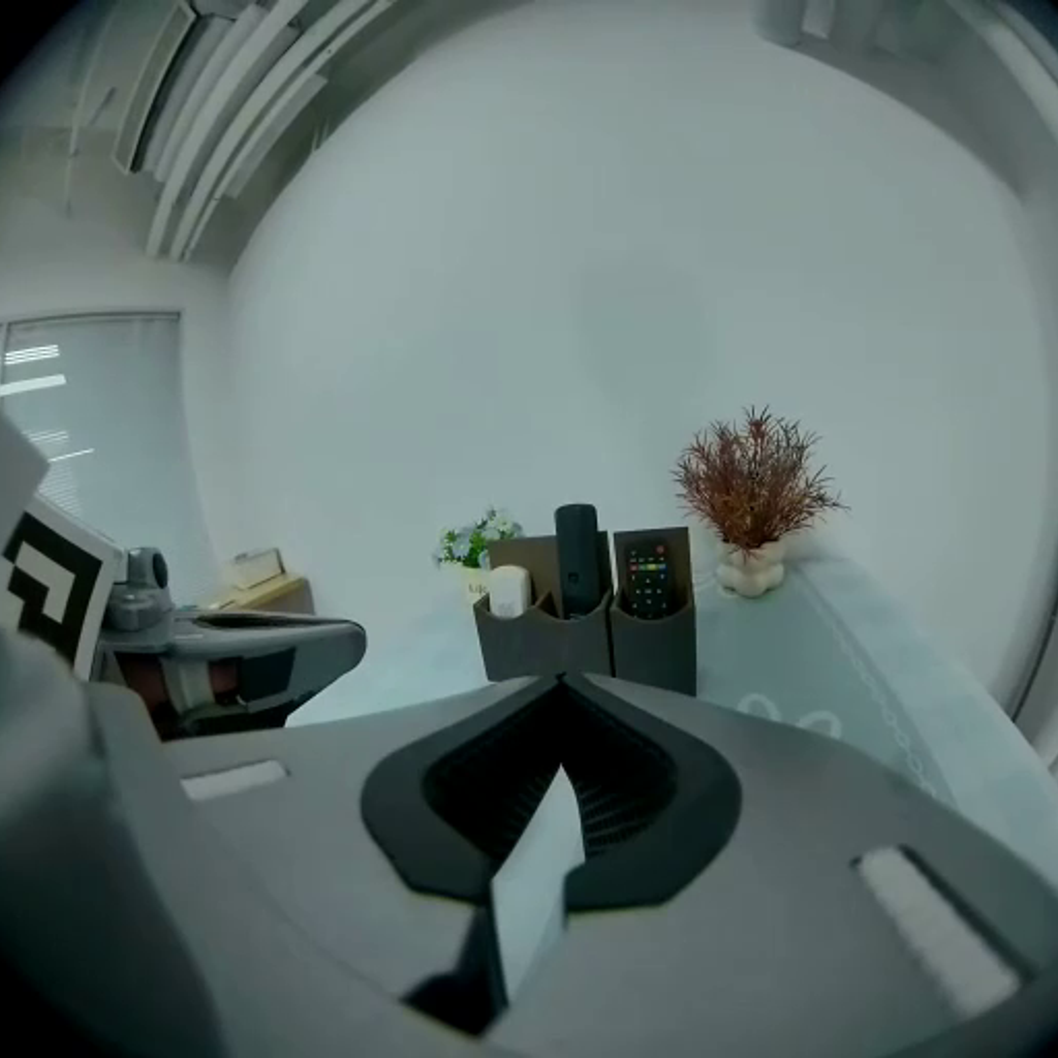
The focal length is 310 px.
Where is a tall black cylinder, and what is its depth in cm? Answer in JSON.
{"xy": [577, 550], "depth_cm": 32.5}
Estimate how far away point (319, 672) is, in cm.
11.2
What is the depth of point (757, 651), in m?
0.32
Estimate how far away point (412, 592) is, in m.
0.84
